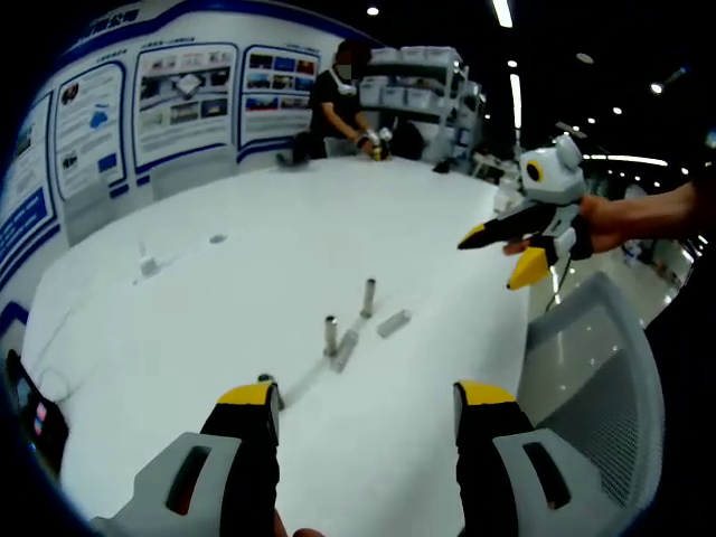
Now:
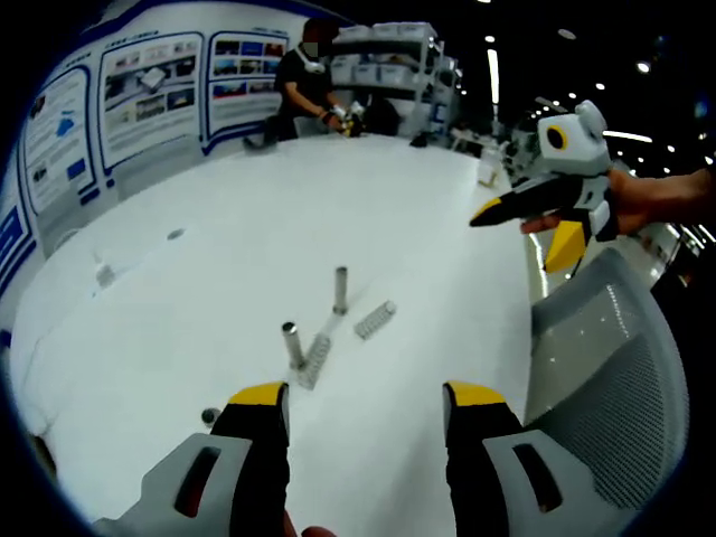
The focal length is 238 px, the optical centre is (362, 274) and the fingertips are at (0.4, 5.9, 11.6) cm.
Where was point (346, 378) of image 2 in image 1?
[368, 367]
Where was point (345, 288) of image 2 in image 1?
[372, 296]
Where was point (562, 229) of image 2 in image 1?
[525, 254]
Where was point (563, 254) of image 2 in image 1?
[525, 275]
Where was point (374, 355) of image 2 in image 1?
[392, 352]
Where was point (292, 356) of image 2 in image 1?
[328, 344]
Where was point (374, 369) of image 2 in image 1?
[391, 362]
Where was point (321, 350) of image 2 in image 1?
[350, 343]
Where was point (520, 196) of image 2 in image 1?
[502, 222]
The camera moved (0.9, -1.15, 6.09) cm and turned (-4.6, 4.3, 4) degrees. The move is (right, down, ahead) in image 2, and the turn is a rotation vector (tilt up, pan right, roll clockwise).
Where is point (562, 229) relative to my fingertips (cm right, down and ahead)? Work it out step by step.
Match in image 1: (525, 254)
Lens distortion: too large to triangulate
Depth ~ 12.8 cm
Right of the camera ~ 14.8 cm
Down from the camera ~ -3.3 cm
From the fingertips = (right, down, depth) - fingertips = (14.8, -3.3, 12.8) - (0.4, 5.9, 11.6) = (14.4, -9.2, 1.2) cm
If I closed now, would that point be between the fingertips? no
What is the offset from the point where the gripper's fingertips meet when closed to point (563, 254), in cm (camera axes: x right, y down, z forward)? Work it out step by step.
Match in image 1: (525, 275)
Lens distortion: too large to triangulate
Depth ~ 12.1 cm
Right of the camera ~ 13.9 cm
Down from the camera ~ -1.4 cm
From the fingertips = (right, down, depth) - fingertips = (13.9, -1.4, 12.1) - (0.4, 5.9, 11.6) = (13.5, -7.3, 0.5) cm
If I closed now, would that point be between the fingertips? no
